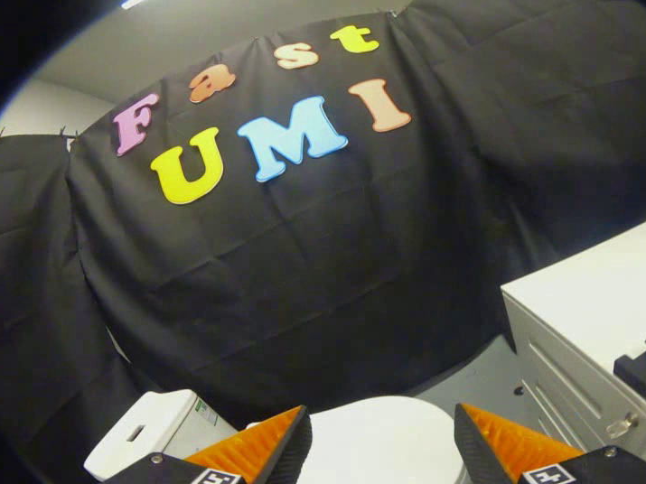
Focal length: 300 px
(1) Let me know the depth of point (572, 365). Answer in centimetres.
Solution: It's roughly 21.3 cm from the lens.
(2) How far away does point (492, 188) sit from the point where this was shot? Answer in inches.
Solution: Roughly 38.5 in from the viewpoint.
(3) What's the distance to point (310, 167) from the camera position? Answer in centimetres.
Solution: Close to 106.3 cm.
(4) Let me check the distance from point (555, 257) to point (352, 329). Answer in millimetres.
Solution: Close to 809 mm.
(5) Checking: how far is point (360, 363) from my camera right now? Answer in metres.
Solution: The camera is 1.015 m from point (360, 363).
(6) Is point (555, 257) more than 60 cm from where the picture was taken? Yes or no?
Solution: yes
